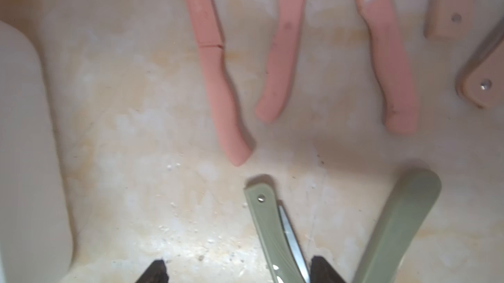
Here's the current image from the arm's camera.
<question>Going by the photo, to move the pink knives at <217, 66> to where the white box at <18, 156> is, would you go right or left? Format: JSON</question>
<answer>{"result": "left"}</answer>
<question>On screen, must the white box at <18, 156> move down or up to reach the pink knives at <217, 66>? Format: JSON</question>
<answer>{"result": "up"}</answer>
